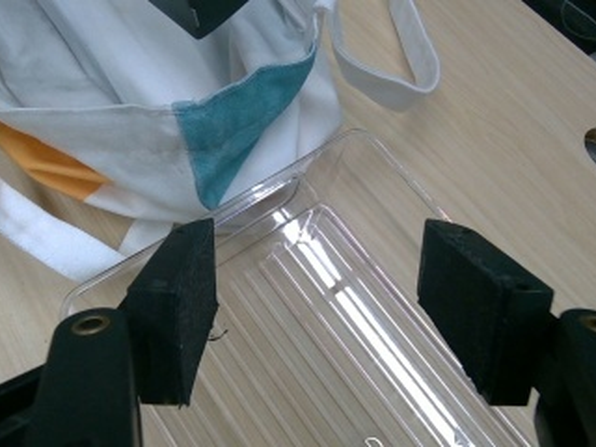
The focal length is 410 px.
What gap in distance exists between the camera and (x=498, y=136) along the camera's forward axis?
0.328 m

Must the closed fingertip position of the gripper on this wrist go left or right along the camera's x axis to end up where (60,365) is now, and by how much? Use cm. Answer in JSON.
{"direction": "left", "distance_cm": 3.9}

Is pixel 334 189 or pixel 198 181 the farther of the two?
pixel 334 189

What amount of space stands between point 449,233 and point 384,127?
0.232m

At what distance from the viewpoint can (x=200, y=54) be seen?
301 millimetres

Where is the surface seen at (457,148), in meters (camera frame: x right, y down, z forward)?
(0.122, -0.058, 0.315)

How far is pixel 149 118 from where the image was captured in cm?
16.5

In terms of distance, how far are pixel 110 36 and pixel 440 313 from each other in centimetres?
30.5

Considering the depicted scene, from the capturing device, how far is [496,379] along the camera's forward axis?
0.074 metres

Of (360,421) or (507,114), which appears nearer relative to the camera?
(360,421)

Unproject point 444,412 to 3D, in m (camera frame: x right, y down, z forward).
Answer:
(0.081, 0.106, 0.228)

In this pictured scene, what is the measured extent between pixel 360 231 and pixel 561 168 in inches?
7.29

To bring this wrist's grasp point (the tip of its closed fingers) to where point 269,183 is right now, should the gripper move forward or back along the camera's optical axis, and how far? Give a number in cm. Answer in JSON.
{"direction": "forward", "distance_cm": 6.8}

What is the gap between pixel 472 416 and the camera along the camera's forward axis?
0.755 ft

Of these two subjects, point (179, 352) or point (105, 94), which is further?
point (105, 94)

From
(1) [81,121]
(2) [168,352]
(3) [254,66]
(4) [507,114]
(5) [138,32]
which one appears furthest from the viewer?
(4) [507,114]

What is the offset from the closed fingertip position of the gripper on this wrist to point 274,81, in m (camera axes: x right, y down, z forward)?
(-0.016, -0.075, 0.080)

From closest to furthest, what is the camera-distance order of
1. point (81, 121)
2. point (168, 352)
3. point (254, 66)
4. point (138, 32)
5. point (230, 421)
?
point (168, 352), point (81, 121), point (230, 421), point (254, 66), point (138, 32)

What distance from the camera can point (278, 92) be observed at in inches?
7.82

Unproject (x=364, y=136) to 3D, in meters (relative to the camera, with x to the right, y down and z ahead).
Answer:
(0.049, -0.064, 0.301)

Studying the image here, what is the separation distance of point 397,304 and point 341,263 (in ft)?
0.138

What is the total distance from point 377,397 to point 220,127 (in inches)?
6.50

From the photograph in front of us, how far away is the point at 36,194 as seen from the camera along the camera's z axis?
9.19 inches

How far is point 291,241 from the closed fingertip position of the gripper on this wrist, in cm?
14.1

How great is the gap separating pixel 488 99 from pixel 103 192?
30.8 centimetres

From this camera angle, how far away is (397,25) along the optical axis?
1.167 feet

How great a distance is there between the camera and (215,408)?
20.5cm
